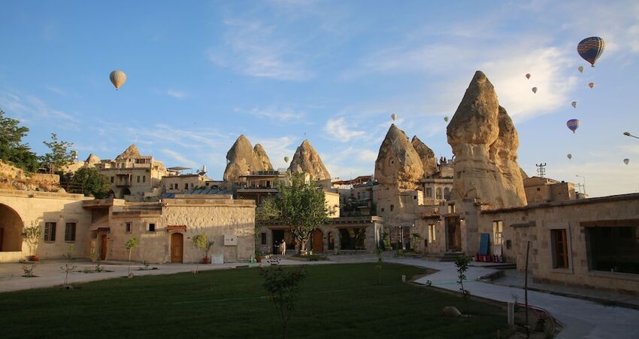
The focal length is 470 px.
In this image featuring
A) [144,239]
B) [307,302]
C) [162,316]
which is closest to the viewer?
[162,316]

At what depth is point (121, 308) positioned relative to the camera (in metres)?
12.5

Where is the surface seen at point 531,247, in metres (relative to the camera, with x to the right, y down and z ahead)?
(8.72, 3.21, 19.33)

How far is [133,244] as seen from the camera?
101 ft

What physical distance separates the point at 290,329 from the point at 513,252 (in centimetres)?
2090

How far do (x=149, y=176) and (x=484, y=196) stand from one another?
48.4 m

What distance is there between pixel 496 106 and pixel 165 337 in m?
50.2

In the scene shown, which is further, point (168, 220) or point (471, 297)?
point (168, 220)

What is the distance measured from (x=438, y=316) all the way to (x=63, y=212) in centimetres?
3287

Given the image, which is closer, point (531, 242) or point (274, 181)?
point (531, 242)

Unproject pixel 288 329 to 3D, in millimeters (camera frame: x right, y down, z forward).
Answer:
(-660, 3381, 9930)

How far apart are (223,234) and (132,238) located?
250 inches

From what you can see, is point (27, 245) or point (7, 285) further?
point (27, 245)

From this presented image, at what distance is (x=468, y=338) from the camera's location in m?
9.30

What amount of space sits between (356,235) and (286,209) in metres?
15.4

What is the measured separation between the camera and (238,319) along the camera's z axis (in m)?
11.1

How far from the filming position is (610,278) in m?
14.7

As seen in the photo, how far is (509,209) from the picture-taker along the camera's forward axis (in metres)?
26.4

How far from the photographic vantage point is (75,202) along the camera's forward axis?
1438 inches

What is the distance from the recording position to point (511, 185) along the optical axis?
5516 centimetres

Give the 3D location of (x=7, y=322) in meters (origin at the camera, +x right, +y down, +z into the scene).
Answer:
(-6.94, 3.40, 10.43)

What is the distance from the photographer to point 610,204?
14.9 meters

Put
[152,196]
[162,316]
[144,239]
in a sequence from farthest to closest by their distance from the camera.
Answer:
[152,196] → [144,239] → [162,316]
